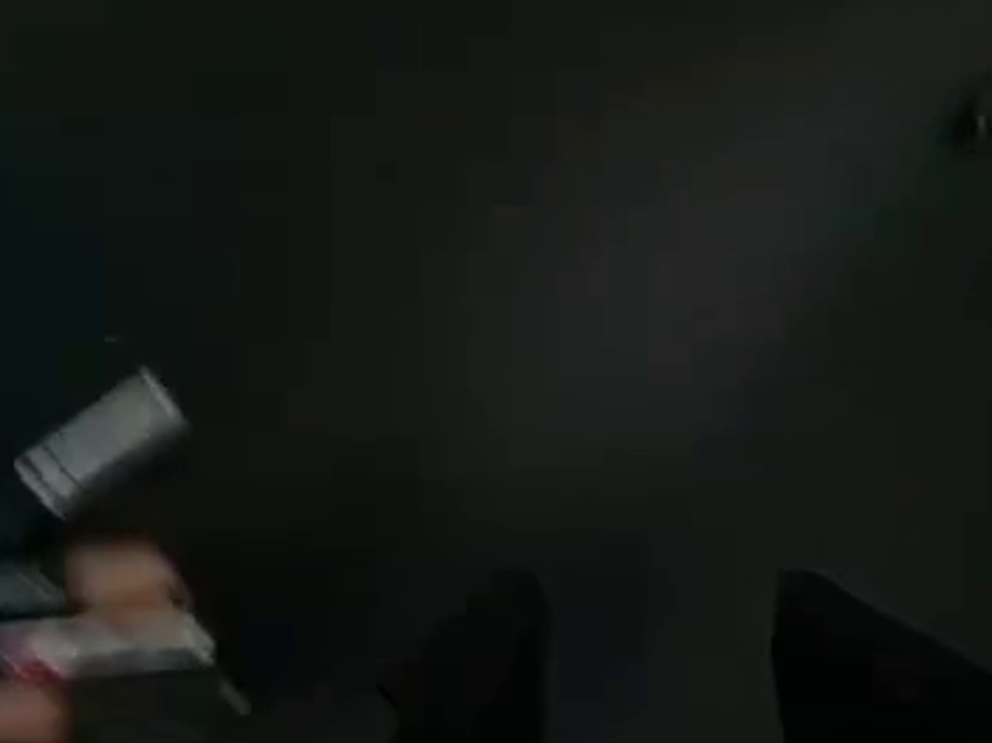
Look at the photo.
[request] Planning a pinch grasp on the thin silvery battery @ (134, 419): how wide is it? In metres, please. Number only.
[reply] 0.015
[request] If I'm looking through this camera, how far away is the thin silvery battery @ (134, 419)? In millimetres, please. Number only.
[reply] 197
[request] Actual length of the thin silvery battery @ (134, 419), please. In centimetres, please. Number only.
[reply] 3.5
